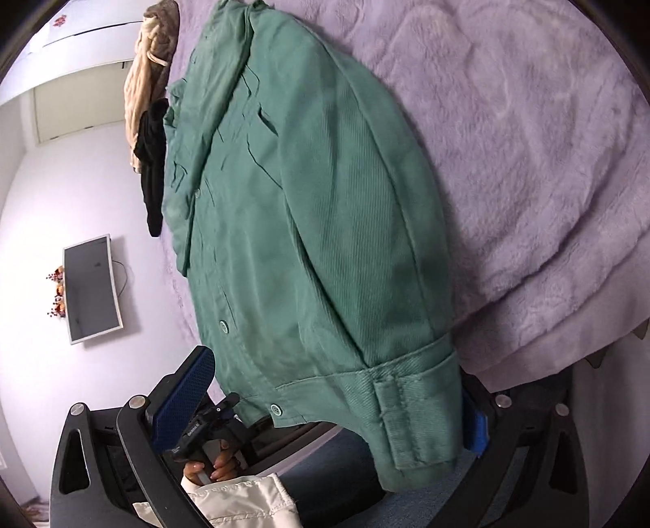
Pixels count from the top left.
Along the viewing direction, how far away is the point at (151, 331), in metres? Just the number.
1.340
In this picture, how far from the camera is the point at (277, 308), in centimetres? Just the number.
15.7
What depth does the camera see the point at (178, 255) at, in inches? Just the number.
19.4
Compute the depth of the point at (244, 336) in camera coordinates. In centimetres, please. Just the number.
22.2
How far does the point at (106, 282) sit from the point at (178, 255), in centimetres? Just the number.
134.1
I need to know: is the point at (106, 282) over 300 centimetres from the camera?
no
